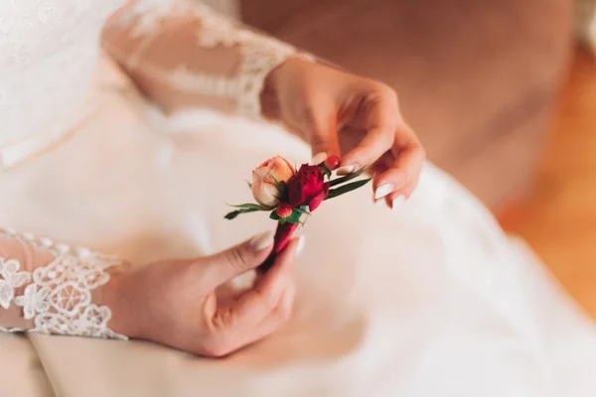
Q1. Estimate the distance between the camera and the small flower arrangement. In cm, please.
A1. 72.9 cm

